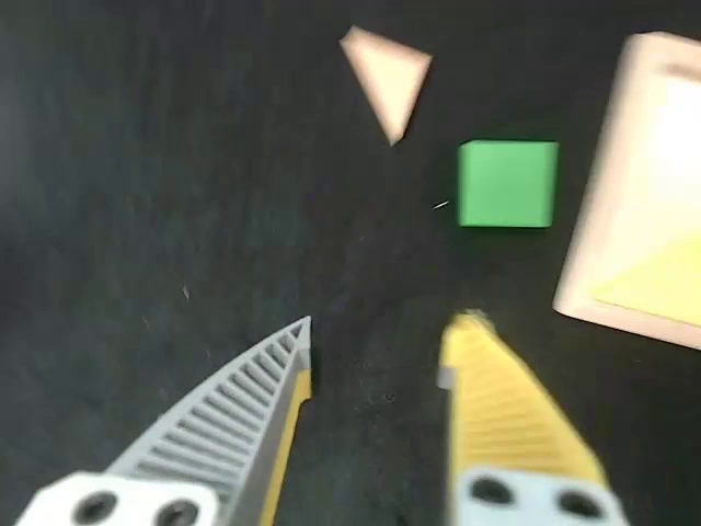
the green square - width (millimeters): 42
